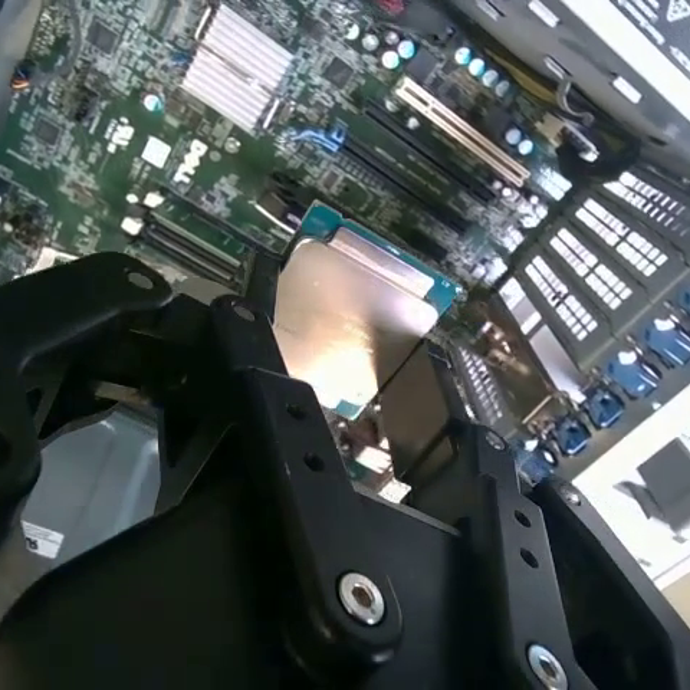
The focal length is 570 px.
Which of the finned heatsink and the cpu is the camera farther from? -> The finned heatsink
How wide does the finned heatsink measure? -> 1.7 inches
